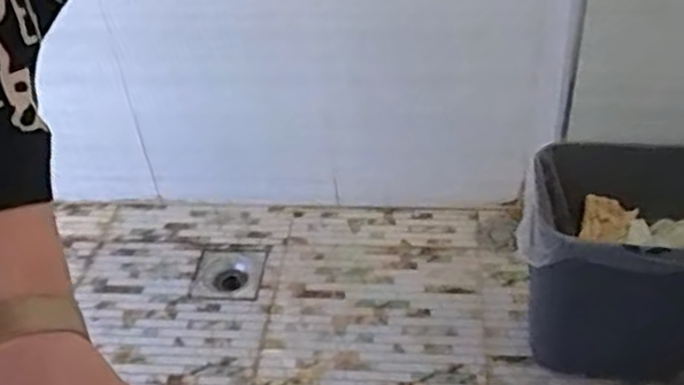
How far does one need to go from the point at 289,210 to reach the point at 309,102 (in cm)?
20.4

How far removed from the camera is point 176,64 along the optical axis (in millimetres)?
1040

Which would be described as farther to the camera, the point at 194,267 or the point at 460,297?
the point at 194,267

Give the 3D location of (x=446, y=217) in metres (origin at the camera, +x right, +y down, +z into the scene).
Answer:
(0.164, 0.040, 1.133)

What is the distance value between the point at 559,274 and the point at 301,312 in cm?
38.0

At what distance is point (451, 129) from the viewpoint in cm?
106.7

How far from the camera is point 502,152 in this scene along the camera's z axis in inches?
41.94

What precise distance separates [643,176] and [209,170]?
654mm

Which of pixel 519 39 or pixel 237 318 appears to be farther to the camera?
pixel 237 318

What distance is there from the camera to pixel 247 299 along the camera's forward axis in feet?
3.439

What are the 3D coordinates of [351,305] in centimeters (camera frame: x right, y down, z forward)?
(1.3, 15.8, 101.5)

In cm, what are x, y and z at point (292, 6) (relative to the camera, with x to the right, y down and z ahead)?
(-6.5, -24.8, 97.7)

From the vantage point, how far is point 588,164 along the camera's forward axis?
3.475ft

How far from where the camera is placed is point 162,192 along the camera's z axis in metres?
1.203

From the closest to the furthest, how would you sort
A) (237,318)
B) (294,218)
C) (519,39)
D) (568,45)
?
(568,45) < (519,39) < (237,318) < (294,218)

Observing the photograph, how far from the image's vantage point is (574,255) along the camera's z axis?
2.453 feet

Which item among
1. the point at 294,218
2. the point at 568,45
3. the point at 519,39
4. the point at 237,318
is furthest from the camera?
the point at 294,218

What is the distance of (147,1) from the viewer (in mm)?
989

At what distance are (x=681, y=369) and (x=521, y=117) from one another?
15.36 inches

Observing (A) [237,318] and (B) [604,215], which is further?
(A) [237,318]

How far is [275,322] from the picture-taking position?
100.7cm

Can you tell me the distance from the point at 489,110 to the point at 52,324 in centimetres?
83.3

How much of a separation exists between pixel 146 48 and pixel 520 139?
0.538 meters
